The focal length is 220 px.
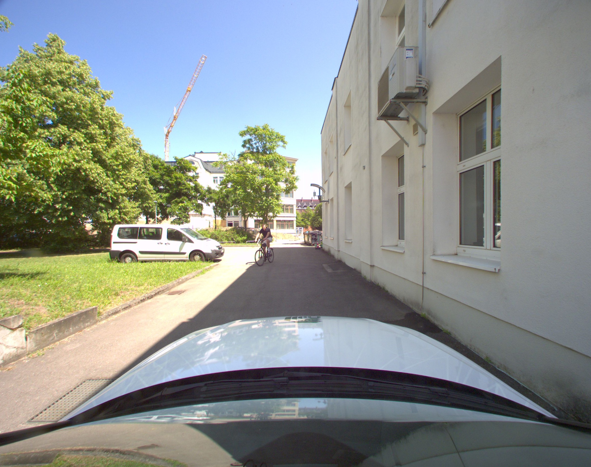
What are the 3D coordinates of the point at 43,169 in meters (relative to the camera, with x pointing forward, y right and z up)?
(4.56, -5.29, 1.28)

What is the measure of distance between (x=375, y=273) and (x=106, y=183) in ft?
55.3

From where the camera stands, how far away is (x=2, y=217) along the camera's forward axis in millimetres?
12618

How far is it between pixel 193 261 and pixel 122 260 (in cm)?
335

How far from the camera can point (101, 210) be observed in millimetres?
15372

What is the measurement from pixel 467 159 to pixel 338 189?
7.40m

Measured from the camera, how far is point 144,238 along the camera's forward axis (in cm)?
1148

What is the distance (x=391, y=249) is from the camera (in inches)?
192

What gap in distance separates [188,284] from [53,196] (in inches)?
147

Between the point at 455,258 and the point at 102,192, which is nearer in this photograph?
the point at 455,258

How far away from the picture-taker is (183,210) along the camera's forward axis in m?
24.6

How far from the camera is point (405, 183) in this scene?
4.37m

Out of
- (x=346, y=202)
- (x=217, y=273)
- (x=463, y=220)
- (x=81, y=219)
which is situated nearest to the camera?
(x=463, y=220)

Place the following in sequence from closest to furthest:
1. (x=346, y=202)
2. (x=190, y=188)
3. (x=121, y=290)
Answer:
(x=121, y=290) → (x=346, y=202) → (x=190, y=188)

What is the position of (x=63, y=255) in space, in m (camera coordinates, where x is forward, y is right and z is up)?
(14.49, -15.51, -1.49)

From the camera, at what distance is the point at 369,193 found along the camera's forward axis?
20.2ft

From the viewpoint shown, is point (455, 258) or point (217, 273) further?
point (217, 273)

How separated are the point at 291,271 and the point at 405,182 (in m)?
5.01

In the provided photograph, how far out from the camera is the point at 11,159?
433 centimetres

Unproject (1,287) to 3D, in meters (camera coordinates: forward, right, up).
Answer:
(4.12, -5.57, -1.03)

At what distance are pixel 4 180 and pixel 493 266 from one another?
7.95 meters

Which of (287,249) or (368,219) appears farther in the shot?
(287,249)

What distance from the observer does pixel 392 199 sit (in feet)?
18.5
